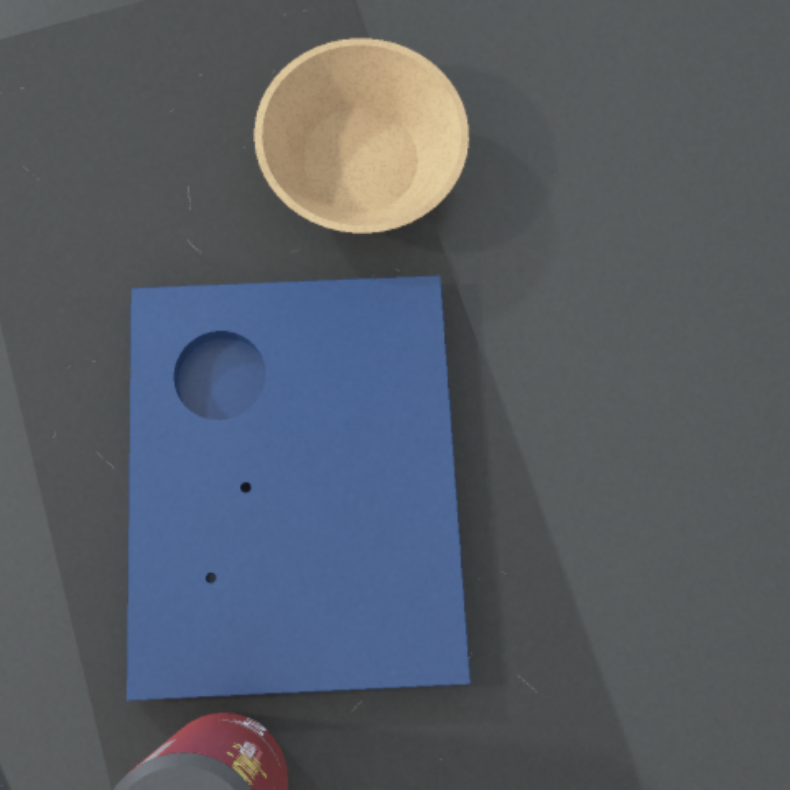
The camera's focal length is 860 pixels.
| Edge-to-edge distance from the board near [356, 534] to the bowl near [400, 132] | 1.0 in |
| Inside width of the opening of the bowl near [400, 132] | 4.4 in |
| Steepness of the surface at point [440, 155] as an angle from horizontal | 54° |
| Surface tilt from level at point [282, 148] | 53° |
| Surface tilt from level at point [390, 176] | 0° |
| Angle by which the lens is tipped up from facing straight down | 13° |
